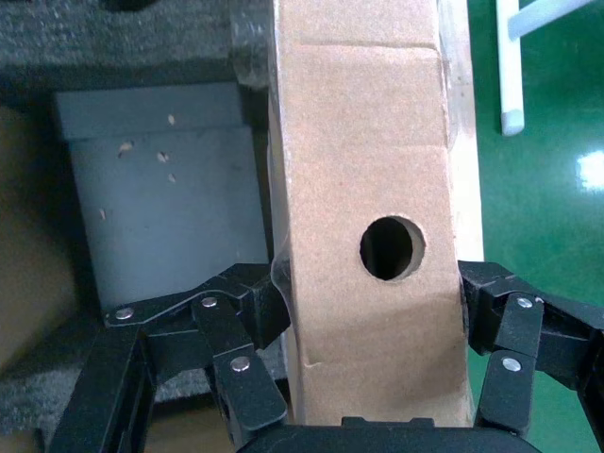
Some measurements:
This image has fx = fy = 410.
Between the spot at pixel (88, 245) and the spot at pixel (2, 224), the one lying at greater depth is the spot at pixel (88, 245).
The straight-line distance between the spot at pixel (2, 224) and the spot at pixel (119, 215) is 88 mm.
The distance separating the spot at pixel (173, 108) and the spot at pixel (222, 25) is roughly 112 mm.
